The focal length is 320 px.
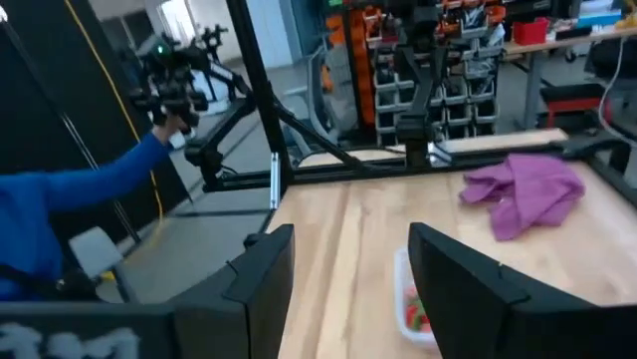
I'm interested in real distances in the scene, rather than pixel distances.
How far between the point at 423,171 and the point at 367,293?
40.5 cm

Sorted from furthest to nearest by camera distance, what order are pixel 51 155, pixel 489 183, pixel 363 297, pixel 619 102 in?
pixel 619 102
pixel 51 155
pixel 489 183
pixel 363 297

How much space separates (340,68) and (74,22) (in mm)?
1913

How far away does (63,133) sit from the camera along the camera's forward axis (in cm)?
206.6

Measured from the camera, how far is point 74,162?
2.133 m

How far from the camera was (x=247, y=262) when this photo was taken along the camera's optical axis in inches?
2.94

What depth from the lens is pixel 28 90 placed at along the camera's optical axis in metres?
1.899

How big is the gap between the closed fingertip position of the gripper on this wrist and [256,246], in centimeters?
3.7

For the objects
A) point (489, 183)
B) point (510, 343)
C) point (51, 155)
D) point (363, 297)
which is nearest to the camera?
point (510, 343)

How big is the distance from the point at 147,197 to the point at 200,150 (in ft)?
6.360

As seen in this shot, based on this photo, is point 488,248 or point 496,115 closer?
point 488,248

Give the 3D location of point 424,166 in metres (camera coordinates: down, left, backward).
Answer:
(-0.038, -0.269, -0.824)

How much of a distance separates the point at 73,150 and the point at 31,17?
2.617 ft

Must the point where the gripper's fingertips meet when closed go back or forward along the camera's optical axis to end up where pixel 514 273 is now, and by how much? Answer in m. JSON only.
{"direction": "back", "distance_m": 0.042}

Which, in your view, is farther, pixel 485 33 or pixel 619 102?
pixel 619 102

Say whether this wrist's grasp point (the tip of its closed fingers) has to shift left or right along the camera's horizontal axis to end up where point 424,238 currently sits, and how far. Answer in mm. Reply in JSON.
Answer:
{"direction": "right", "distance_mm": 19}

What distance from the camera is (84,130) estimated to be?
2.159m

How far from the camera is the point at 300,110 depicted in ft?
8.548

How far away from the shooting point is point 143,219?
8.232ft

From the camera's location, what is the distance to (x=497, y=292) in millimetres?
61

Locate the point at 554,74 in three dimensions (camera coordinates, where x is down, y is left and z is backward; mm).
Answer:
(-1180, -2609, -3524)

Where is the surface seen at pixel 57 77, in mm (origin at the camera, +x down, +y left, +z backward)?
(-654, 1657, -2007)

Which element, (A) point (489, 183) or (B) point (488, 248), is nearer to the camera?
(B) point (488, 248)

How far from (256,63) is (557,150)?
0.747m

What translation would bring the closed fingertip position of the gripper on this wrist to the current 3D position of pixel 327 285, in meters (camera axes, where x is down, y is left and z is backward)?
(0.167, -0.004, -0.462)

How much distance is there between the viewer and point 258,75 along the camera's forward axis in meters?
0.752

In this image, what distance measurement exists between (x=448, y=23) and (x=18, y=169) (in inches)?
109.72
